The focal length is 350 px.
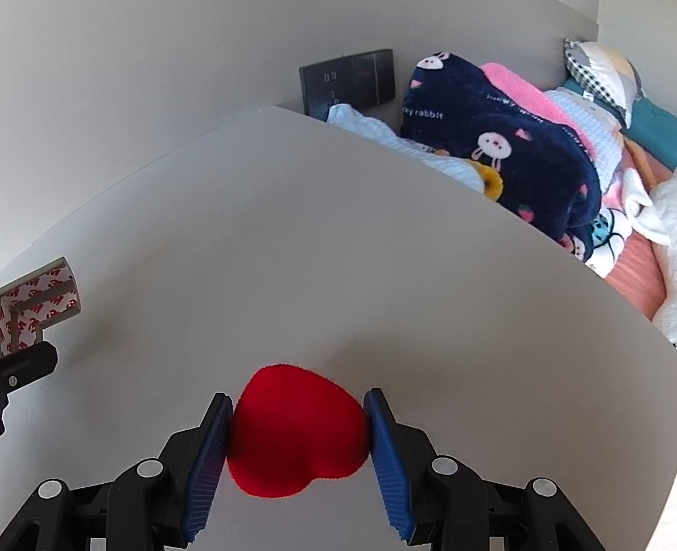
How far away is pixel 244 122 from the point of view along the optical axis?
348mm

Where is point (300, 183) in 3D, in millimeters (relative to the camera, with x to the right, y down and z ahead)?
(-28, -70, 260)

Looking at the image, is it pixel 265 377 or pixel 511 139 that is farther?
pixel 511 139

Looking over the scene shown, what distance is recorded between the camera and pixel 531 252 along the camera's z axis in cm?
21.0

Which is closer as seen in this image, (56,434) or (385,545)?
(385,545)

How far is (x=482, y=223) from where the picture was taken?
0.747 feet

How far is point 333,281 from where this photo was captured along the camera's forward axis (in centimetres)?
19.6

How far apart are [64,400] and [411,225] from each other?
0.792ft

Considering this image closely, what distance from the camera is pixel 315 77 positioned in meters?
0.385

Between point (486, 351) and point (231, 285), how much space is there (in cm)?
14.5

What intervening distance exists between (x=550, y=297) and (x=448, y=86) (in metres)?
0.343

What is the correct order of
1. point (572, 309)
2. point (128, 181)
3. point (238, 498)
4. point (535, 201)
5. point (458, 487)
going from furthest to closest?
point (535, 201) > point (128, 181) > point (572, 309) > point (238, 498) > point (458, 487)

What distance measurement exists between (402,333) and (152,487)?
136 mm

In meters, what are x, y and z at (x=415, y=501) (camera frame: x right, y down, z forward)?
(0.019, 0.050, 0.066)

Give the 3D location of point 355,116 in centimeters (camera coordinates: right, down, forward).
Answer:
(2.7, -21.2, 43.3)

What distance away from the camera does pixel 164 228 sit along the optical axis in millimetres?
234

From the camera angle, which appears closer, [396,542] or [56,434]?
[396,542]

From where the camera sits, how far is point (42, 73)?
0.177m

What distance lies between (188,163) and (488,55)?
0.729 meters

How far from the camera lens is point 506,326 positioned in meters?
0.174

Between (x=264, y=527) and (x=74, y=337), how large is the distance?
16.4cm

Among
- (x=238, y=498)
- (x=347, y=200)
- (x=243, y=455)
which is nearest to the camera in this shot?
(x=243, y=455)

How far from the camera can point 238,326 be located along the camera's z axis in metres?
0.177
